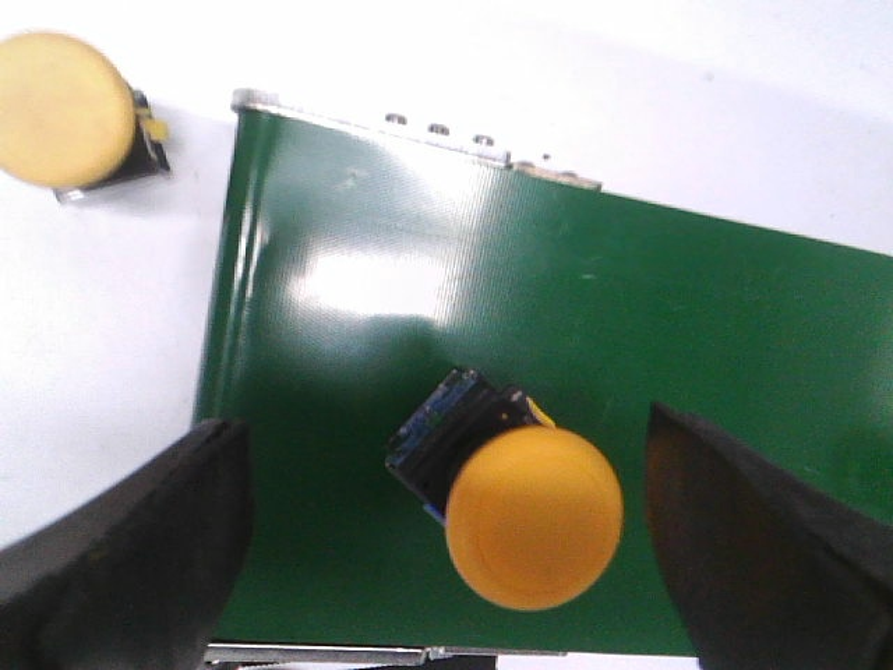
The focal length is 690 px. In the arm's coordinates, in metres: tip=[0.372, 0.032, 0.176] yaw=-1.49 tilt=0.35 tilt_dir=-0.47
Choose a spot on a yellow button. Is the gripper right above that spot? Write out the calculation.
Yellow button: at (519, 505)
Going straight down, the gripper lands at: (379, 395)
Gap right in the image ≈ 0.018 m
Gap up in the image ≈ -0.006 m
Image right, in the arm's axes = (cos(yaw), sin(yaw)) = (cos(-1.49), sin(-1.49)) = (0.081, -0.997)
Image up, in the arm's axes = (-sin(yaw), cos(yaw)) = (0.997, 0.081)
Move = gap right × image right + gap up × image up = 0.018 × (0.081, -0.997) + (-0.006) × (0.997, 0.081) = (-0.005, -0.018) m
Target = tip + move = (0.372, 0.032) + (-0.005, -0.018) = (0.367, 0.014) m
Distance to move = √((-0.005)² + (-0.018)²) = 0.019 m
Lined up (within 0.02 m)? 0.019 < 0.02, so yes
